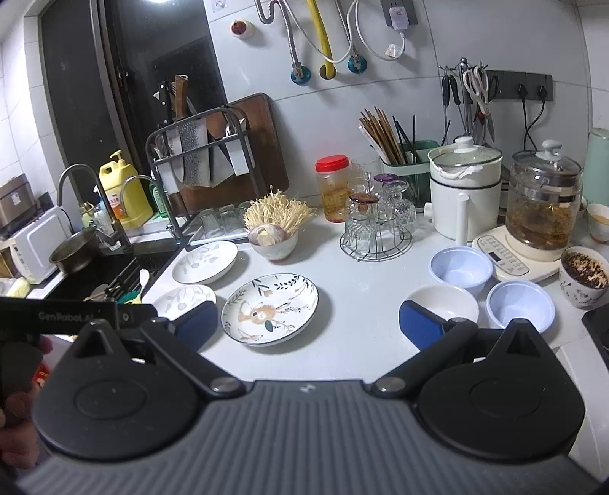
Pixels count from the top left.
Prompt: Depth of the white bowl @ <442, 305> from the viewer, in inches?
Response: 15.8 inches.

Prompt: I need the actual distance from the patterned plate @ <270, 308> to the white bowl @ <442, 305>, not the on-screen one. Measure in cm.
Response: 30.4 centimeters.

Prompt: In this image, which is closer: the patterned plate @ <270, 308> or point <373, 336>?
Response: Point <373, 336>.

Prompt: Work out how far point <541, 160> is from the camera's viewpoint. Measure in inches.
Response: 13.8 inches.

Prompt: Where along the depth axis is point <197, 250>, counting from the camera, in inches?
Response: 29.3 inches.

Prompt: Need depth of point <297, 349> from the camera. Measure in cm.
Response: 42.3 centimeters.

